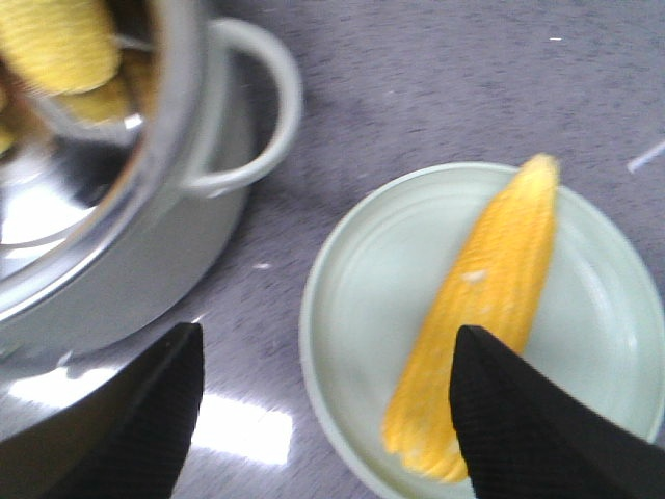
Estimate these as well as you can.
Along the gripper's pointing direction, the electric pot at (84, 283) lies ahead of the fingertips by 6.9 cm.
The remaining forward travel before the fingers are even with the green plate at (596, 340) is 15.2 cm.
With respect to the gripper tips, the lateral displacement of the electric pot at (84, 283) is 9.0 cm left.
The corn at (490, 288) lies ahead of the gripper tips, along the gripper axis, by 13.2 cm.
Measured sideways from the fingers, the position of the green plate at (596, 340) is 15.2 cm right.
